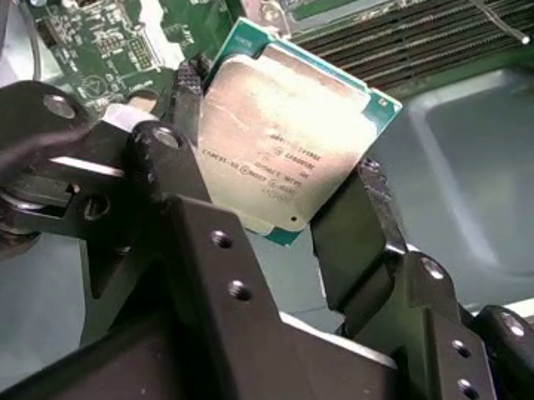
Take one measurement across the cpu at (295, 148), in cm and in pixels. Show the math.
Physical size ≈ 4.2 cm
Edge pixels: (202, 97), (346, 177)
Size in the image = √((346 − 202)² + (177 − 97)²) = 165 px
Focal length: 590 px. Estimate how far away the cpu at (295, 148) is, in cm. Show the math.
Distance from the camera = focal length × physical size ÷ size in the image = 590 × 4.2 ÷ 165 = 15.0 cm
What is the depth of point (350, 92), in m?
0.14
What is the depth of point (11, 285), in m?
0.30
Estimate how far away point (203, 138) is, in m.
0.14
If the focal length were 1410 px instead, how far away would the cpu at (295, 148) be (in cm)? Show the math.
Distance from the camera = focal length × physical size ÷ size in the image = 1410 × 4.2 ÷ 165 = 35.9 cm
